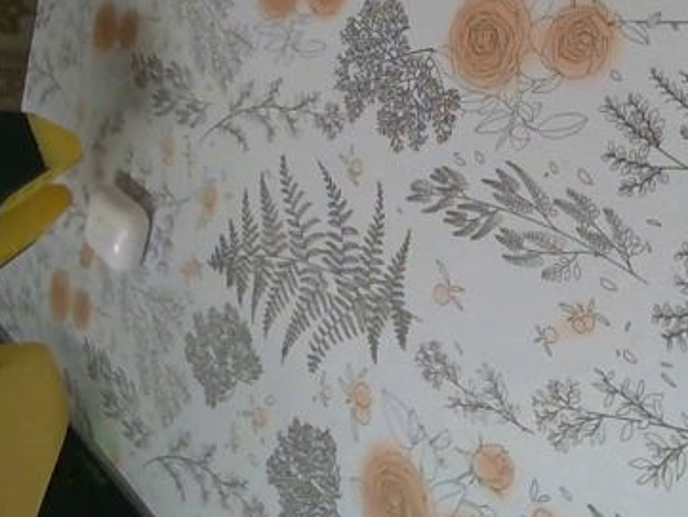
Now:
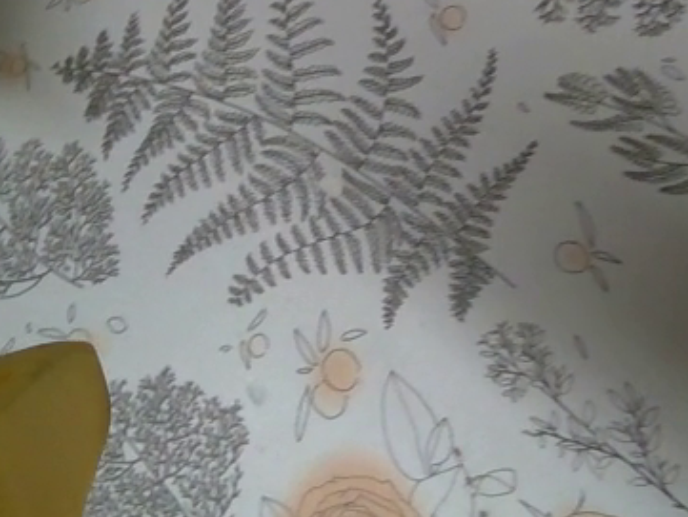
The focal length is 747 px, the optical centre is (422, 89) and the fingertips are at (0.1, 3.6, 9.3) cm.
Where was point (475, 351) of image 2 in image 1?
[415, 366]
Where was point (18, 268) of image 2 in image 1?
[225, 381]
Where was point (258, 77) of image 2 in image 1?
[287, 236]
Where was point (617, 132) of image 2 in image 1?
[443, 209]
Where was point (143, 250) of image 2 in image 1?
[269, 354]
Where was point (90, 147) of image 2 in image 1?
[234, 303]
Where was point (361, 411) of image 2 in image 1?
[376, 416]
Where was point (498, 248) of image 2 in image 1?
[409, 301]
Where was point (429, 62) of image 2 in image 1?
[353, 198]
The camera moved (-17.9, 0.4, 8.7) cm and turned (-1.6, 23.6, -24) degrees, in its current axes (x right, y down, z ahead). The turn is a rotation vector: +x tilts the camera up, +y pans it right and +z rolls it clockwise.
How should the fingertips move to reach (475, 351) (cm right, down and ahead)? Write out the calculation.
Same point in image 1: (415, 366)
Lens distortion: small
With the camera's turn undone = (415, 366) rotated by (1.6, -23.6, 24) degrees = (-30, 278)
Shift in x = -30 - 475 = -505 px
Pixels from centre = -30 - 422 = -452 px
Depth = (focal length * move right - pixels from centre * move ahead) / shift = (747 * (-17.9) - (-452) * 8.7) / (-505) = (-13371.3 - (-3932.4)) / (-505) = -9438.9 / (-505) = 18.7 cm
Right of the camera = (x - centre x) * depth / focal length = (475 - 422) * 18.7 / 747 = 1.3 cm
Down from the camera = (y - centre y) * depth / focal length = (351 - 89) * 18.7 / 747 = 6.6 cm
Offset = (right, down, depth) - fingertips = (1.3, 6.6, 18.7) - (0.1, 3.6, 9.3) = (1.2, 3.0, 9.4) cm
Between the fingers? no
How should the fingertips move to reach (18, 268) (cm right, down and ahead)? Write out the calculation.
Same point in image 1: (225, 381)
Lens distortion: small
With the camera's turn undone = (225, 381) rotated by (1.6, -23.6, 24) degrees = (-295, 226)
Shift in x = -295 - 18 = -313 px
Pixels from centre = -295 - 422 = -717 px
Depth = (focal length * move right - pixels from centre * move ahead) / shift = (747 * (-17.9) - (-717) * 8.7) / (-313) = (-13371.3 - (-6237.9)) / (-313) = -7133.4 / (-313) = 22.8 cm
Right of the camera: about -12.5 cm
Down from the camera: about 5.5 cm
Offset = (right, down, depth) - fingertips = (-12.5, 5.5, 22.8) - (0.1, 3.6, 9.3) = (-12.6, 1.9, 13.5) cm
Between the fingers? no
